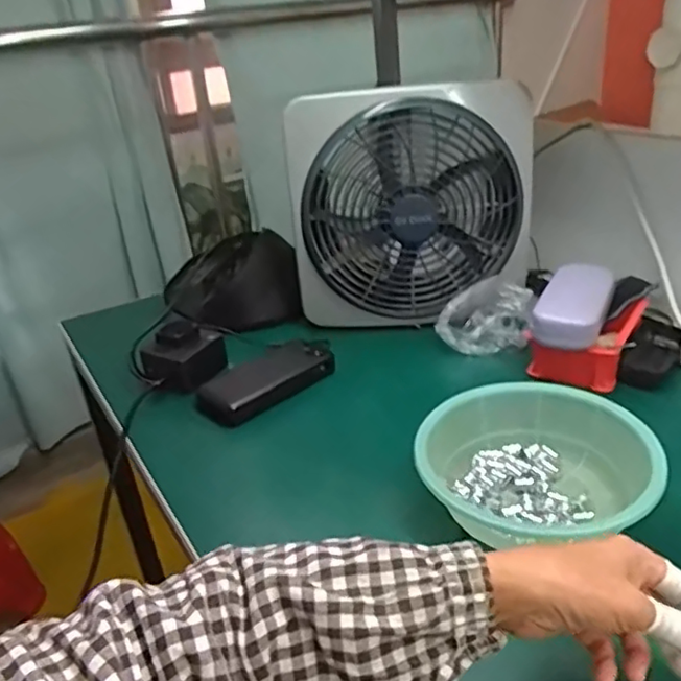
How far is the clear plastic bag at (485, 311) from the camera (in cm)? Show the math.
Opposite edges: (434, 325), (530, 325)
True size ≈ 11.5 cm
Apparent size = 530 − 434 = 96 px
Focal length ≈ 640 px
Depth = focal length × true size / apparent size = 640 × 11.5 / 96 = 76.7 cm
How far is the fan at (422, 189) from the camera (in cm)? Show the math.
Opposite edges: (288, 187), (532, 187)
True size ≈ 30.9 cm
Apparent size = 532 − 288 = 244 px
Depth = focal length × true size / apparent size = 640 × 30.9 / 244 = 81.0 cm
